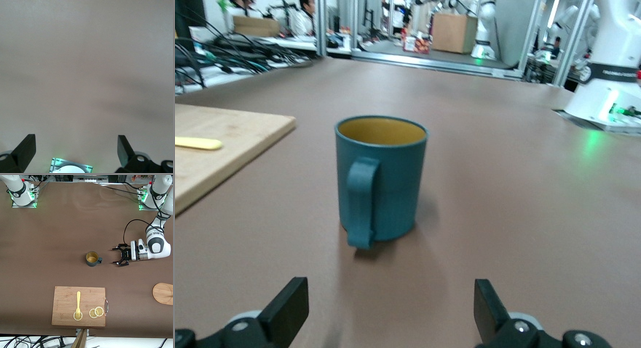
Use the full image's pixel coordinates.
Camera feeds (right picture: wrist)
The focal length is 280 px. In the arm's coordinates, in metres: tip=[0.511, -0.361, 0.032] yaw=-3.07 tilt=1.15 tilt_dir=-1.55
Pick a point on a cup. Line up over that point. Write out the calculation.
Cup: pixel (381, 180)
Spot straight below the gripper: (389, 324)
Gap right in the picture ≈ -0.014 m
Gap up in the picture ≈ 0.076 m
Picture right, in the arm's axes = (cos(yaw), sin(yaw)) = (cos(-3.07), sin(-3.07)) = (-0.997, -0.072)
Picture up, in the arm's axes = (-sin(yaw), cos(yaw)) = (0.072, -0.997)
Move = gap right × picture right + gap up × picture up = -0.014 × (-0.997, -0.072) + 0.076 × (0.072, -0.997) = (0.019, -0.075) m
Target = tip + move = (0.511, -0.361) + (0.019, -0.075) = (0.530, -0.436) m
Length of the move = √(0.019² + (-0.075)²) = 0.077 m
Lined up to begin with (within 0.02 m)? 0.077 ≥ 0.02, so no
